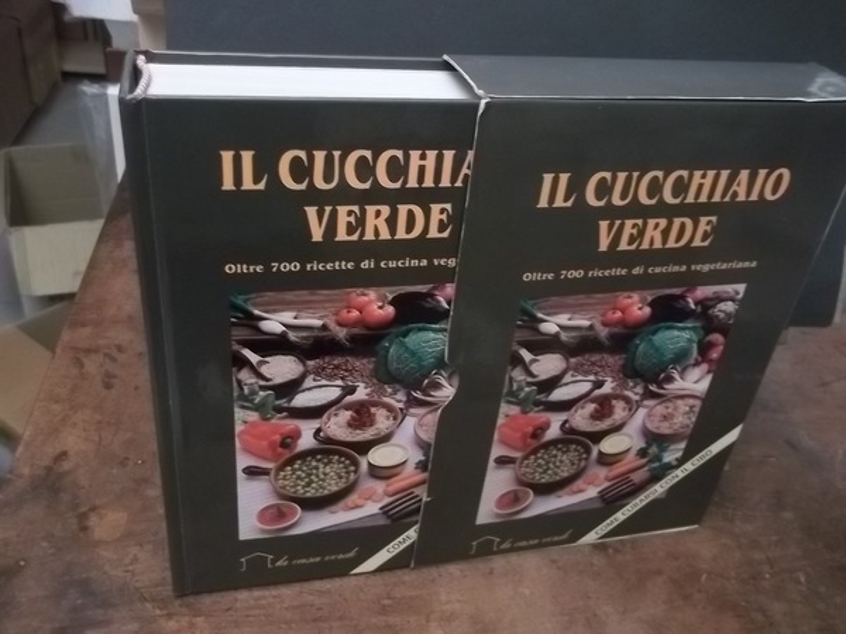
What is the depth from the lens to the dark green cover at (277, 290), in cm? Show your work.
Edge pixels: (284, 54), (284, 584)
True size across the line of sight ≈ 23.6 cm
Apparent size = 584 - 54 = 530 px
Focal length ≈ 780 px
Depth = focal length × true size / apparent size = 780 × 23.6 / 530 = 34.7 cm
